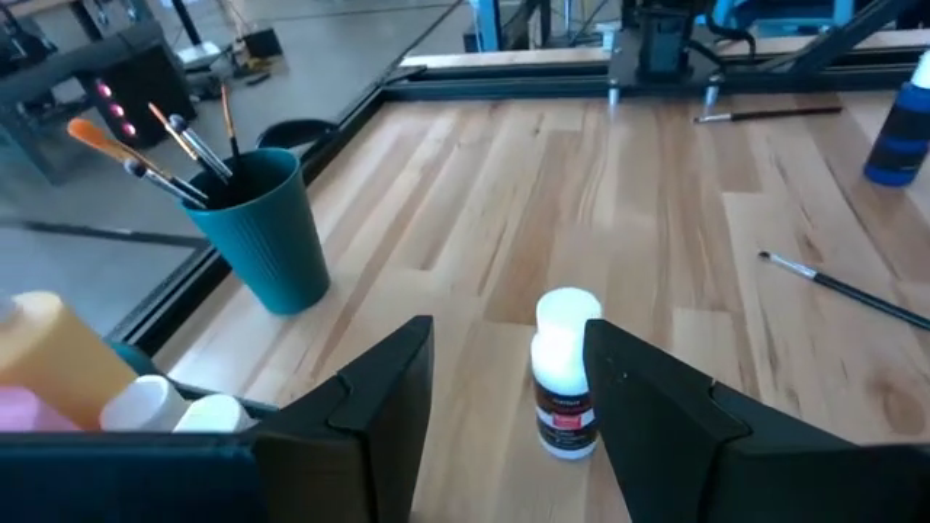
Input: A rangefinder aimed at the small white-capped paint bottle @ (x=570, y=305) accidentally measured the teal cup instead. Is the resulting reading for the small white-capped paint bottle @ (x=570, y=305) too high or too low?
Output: Too high.
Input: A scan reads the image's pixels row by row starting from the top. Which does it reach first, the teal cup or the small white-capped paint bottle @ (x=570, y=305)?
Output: The teal cup.
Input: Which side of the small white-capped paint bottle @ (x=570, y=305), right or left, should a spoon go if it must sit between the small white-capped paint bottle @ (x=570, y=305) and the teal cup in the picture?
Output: Left.
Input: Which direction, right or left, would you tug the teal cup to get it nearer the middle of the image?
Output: Right.
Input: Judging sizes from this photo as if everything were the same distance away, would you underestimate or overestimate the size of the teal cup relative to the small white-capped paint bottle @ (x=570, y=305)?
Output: Underestimate.
